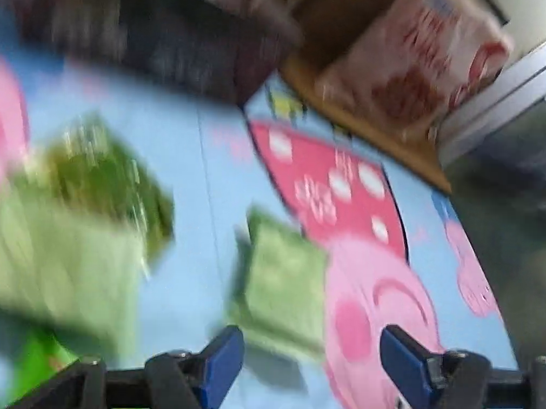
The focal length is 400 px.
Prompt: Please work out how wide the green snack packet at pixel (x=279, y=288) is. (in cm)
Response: approx. 5.5 centimetres

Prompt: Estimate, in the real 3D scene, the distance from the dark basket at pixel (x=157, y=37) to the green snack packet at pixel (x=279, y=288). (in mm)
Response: approx. 184 millimetres

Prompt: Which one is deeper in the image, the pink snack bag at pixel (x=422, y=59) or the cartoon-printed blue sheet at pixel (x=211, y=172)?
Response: the pink snack bag

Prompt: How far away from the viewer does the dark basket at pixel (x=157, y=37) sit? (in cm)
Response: approx. 22.9 centimetres

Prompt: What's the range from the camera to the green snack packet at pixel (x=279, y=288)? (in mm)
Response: approx. 224 millimetres

